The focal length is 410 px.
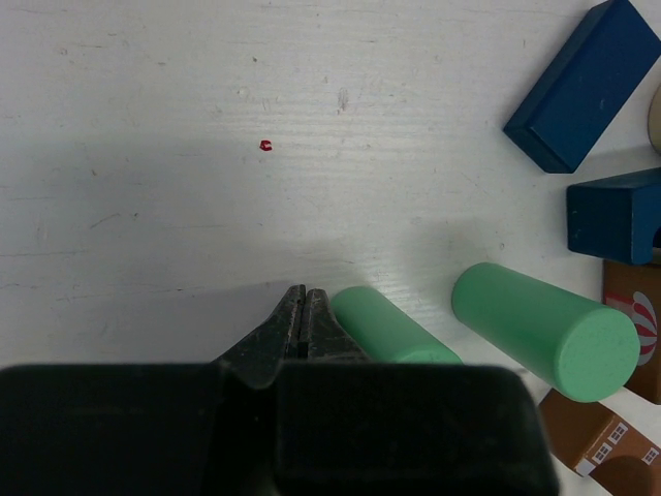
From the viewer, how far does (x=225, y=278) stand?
0.492 ft

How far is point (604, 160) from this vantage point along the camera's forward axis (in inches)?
6.84

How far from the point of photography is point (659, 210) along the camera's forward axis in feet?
0.482

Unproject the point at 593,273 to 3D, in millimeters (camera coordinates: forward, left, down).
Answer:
(183, -124, 10)

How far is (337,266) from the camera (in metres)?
0.158

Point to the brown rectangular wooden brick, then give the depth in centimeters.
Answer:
(649, 376), 16.9 centimeters

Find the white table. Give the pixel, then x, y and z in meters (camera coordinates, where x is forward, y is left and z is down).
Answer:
(155, 155), at (0.138, 0.057, -0.033)

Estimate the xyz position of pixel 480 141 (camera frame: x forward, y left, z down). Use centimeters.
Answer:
(16.0, -6.3, -4.4)

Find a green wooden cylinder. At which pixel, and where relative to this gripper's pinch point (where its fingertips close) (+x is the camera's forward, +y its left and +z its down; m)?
(390, 329), offset (-0.025, -0.026, 0.007)

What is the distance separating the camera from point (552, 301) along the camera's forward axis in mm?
126

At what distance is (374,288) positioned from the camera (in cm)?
16.3

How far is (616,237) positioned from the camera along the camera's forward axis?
0.153 meters

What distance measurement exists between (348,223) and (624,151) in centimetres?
12.8

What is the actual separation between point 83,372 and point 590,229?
0.185 m

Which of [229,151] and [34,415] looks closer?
[34,415]

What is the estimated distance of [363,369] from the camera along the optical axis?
3.4cm

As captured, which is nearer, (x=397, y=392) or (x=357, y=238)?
(x=397, y=392)

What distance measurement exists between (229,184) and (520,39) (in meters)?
0.125

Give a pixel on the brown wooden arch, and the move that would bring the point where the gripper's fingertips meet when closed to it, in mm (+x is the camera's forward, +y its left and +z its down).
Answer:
(604, 455), offset (15, -121, 67)

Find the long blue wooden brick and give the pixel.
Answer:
(584,83)

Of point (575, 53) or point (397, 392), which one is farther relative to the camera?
point (575, 53)

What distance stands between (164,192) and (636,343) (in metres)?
0.157
